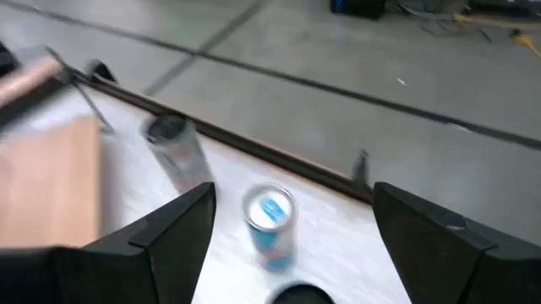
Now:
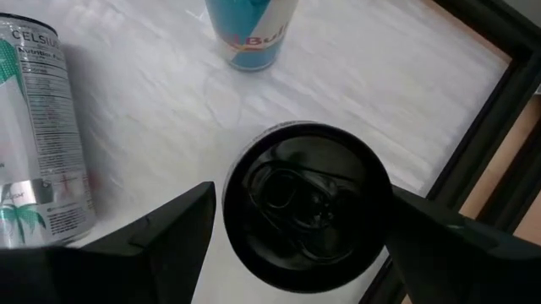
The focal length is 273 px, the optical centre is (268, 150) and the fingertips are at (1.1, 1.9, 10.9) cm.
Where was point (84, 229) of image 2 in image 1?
out of view
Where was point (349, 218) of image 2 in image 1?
out of view
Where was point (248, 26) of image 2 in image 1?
[271, 244]
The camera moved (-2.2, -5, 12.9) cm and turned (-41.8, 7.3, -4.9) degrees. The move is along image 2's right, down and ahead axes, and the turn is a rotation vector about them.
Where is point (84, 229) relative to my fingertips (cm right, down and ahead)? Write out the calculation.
Match in image 1: out of view, so can't triangulate
Estimated depth ~ 19.7 cm
Right of the camera ~ -13.4 cm
Down from the camera ~ 5.8 cm
From the fingertips = (right, down, depth) - fingertips = (-13.4, 5.8, 19.7) - (1.1, 1.9, 10.9) = (-14.5, 3.9, 8.8) cm
Between the fingers? no
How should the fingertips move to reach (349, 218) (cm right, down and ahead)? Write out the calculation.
Match in image 1: out of view, so can't triangulate
Estimated depth ~ 9.3 cm
Right of the camera = (x - centre x) * depth / focal length = (349 - 268) * 9.3 / 273 = 2.8 cm
Down from the camera = (y - centre y) * depth / focal length = (218 - 150) * 9.3 / 273 = 2.3 cm
From the fingertips = (right, down, depth) - fingertips = (2.8, 2.3, 9.3) - (1.1, 1.9, 10.9) = (1.7, 0.4, -1.6) cm
Between the fingers? yes
